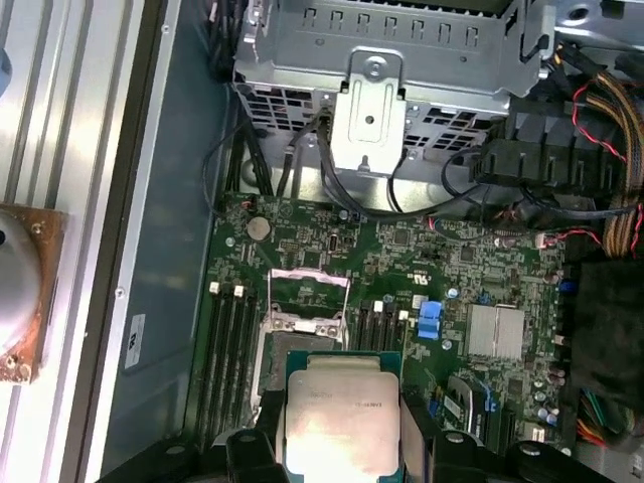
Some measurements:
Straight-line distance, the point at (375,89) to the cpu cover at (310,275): 0.157 m.
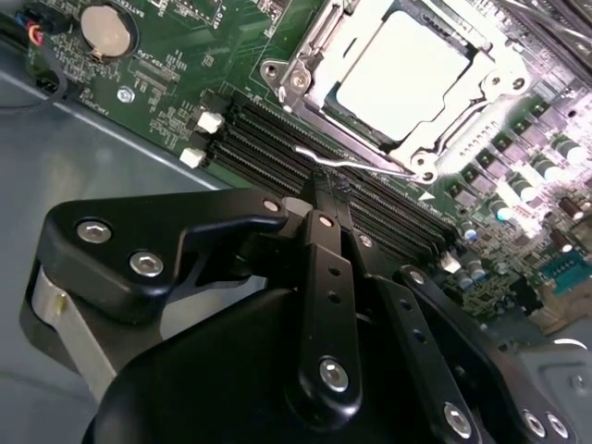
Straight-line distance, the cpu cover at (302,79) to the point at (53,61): 0.103 m.
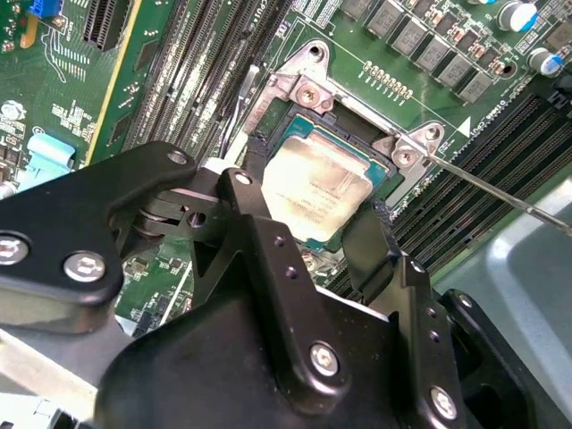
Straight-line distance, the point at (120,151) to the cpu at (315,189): 0.083 m.
